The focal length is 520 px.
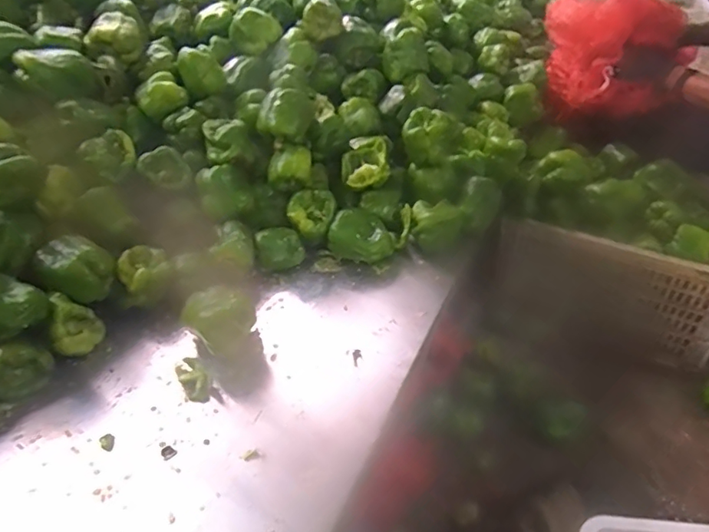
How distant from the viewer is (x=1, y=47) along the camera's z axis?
2.675 feet

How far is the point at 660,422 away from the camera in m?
1.127

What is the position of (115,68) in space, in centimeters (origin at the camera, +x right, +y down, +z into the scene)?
(-40.5, -33.4, 89.9)

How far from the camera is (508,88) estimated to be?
123.6 centimetres

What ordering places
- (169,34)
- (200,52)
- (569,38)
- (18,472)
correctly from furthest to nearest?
(569,38) → (169,34) → (200,52) → (18,472)

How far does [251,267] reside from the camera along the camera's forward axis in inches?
34.80

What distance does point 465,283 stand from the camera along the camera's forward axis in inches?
46.16

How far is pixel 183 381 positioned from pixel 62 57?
55.6 centimetres

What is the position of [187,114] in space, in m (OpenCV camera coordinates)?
(-0.288, -0.262, 0.913)

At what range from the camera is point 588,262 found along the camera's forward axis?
3.464ft

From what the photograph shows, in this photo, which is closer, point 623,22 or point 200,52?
point 200,52

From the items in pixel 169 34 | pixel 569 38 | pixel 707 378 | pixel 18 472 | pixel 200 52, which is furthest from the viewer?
pixel 569 38

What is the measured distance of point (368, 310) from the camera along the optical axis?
806 mm

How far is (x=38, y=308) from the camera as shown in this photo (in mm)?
699

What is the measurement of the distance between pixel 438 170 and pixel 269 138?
1.012ft

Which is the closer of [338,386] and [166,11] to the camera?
[338,386]

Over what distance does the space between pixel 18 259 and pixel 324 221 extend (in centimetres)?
46.0

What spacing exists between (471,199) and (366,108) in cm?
27.3

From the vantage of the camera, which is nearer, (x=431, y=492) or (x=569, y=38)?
(x=431, y=492)

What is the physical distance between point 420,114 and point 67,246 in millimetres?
598

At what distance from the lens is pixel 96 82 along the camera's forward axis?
869mm

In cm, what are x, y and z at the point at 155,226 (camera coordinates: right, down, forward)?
(-32.5, -6.5, 86.2)

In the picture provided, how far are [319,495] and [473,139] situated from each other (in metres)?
0.754
